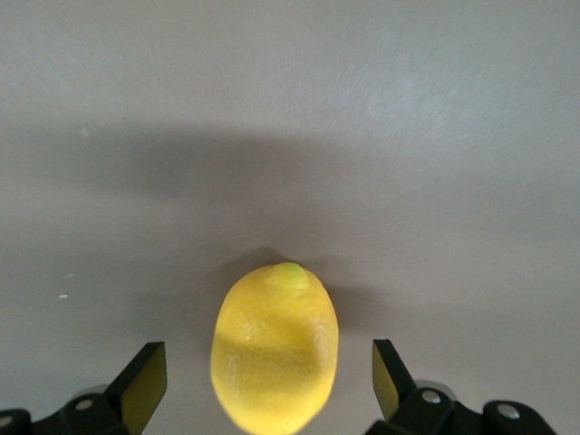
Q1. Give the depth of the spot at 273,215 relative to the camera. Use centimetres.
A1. The depth is 19.3 centimetres.

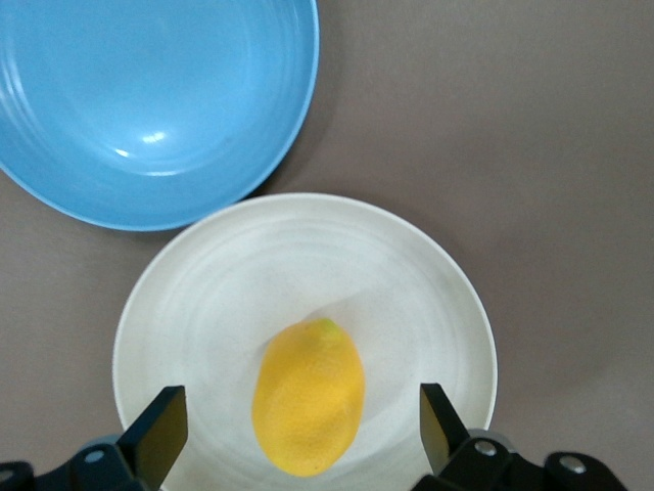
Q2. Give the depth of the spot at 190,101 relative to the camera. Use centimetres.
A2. The depth is 22.8 centimetres.

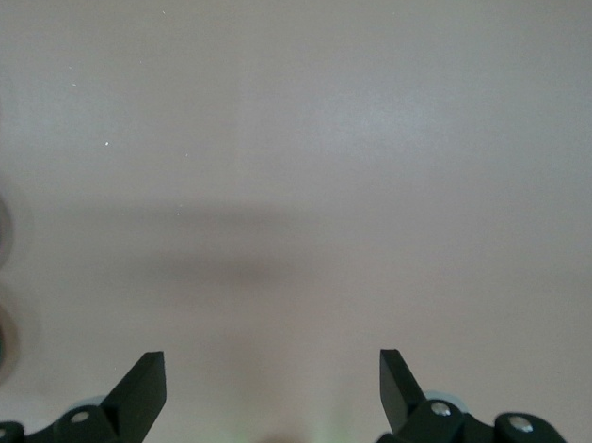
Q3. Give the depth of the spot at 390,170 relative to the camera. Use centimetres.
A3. The depth is 57.8 centimetres.

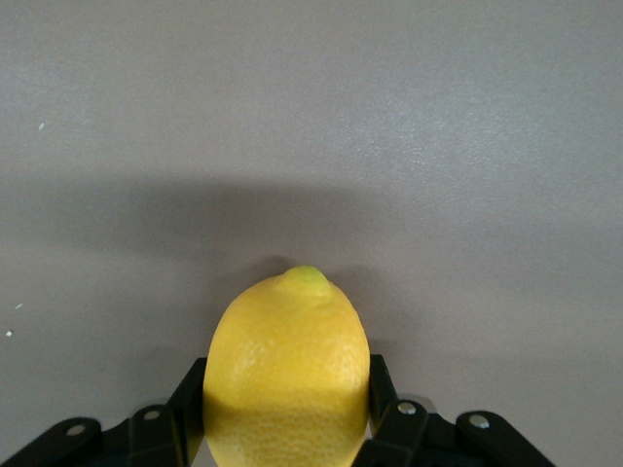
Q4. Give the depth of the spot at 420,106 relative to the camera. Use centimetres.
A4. The depth is 15.6 centimetres.

